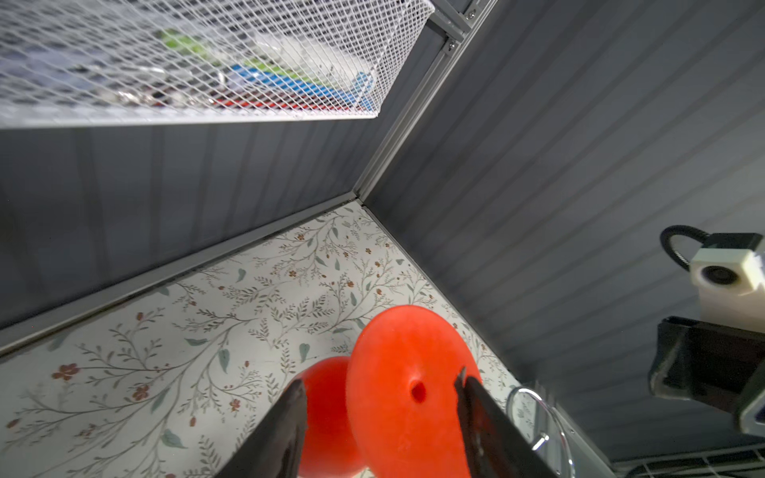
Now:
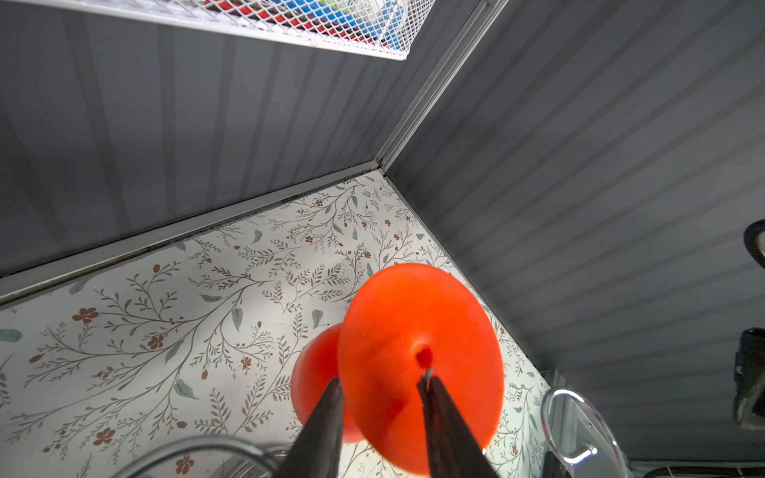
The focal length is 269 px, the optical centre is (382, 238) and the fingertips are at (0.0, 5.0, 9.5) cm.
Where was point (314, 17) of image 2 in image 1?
[297, 96]
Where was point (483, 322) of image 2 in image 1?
[464, 351]
